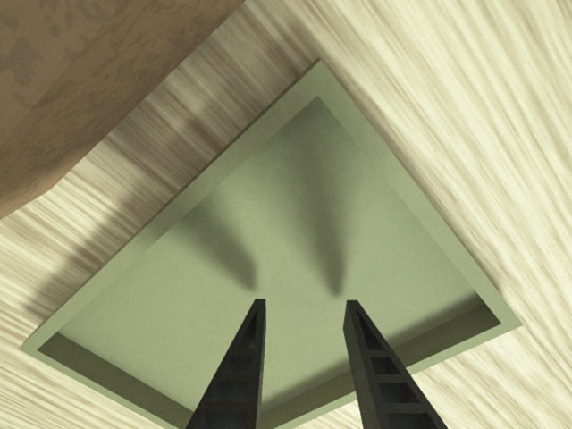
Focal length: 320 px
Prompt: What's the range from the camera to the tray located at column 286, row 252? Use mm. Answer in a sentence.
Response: Looking through the camera, the tray located at column 286, row 252 is about 126 mm away.

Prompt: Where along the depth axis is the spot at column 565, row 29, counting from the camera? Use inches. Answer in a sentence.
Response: From the lens, the spot at column 565, row 29 is about 3.5 in away.

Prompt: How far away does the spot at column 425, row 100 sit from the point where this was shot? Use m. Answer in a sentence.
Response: Seen from the camera, the spot at column 425, row 100 lies at a depth of 0.100 m.

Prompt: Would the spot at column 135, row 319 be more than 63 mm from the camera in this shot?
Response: yes

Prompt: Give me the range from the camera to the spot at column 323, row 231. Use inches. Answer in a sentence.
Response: The distance from the camera to the spot at column 323, row 231 is 4.8 in.

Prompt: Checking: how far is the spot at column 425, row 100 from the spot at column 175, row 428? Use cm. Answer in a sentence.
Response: distance from the spot at column 425, row 100 to the spot at column 175, row 428 is roughly 19.9 cm

